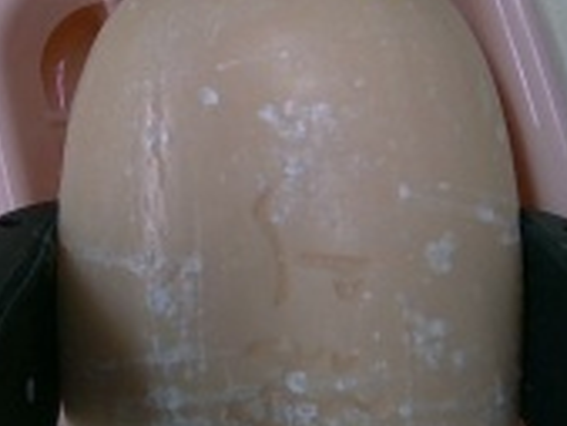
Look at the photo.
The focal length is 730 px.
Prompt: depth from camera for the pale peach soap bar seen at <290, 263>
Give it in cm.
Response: 7.4cm

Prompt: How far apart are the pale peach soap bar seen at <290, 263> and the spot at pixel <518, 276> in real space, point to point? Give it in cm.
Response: 2.9cm

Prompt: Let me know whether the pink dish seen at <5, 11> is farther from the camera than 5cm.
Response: yes

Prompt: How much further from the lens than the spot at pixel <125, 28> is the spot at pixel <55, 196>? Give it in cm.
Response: 2.9cm

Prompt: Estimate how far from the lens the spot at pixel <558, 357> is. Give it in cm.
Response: 8.3cm

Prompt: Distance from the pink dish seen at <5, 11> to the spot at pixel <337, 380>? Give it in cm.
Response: 7.3cm

